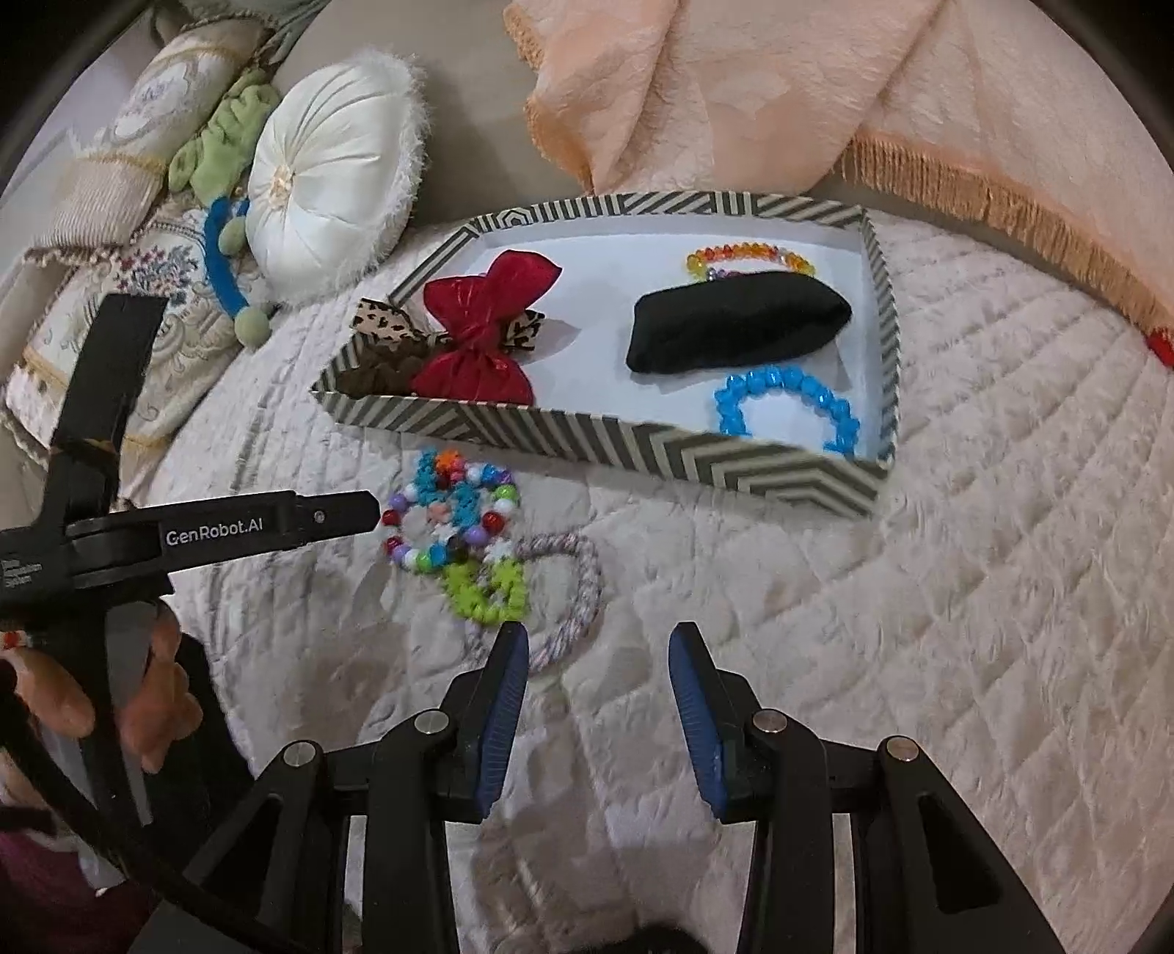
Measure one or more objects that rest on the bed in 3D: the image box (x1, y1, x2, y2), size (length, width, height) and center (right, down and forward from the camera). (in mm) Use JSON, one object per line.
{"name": "striped box lid", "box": [312, 191, 900, 516], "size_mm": [335, 241, 34], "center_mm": [16, -111, 253]}

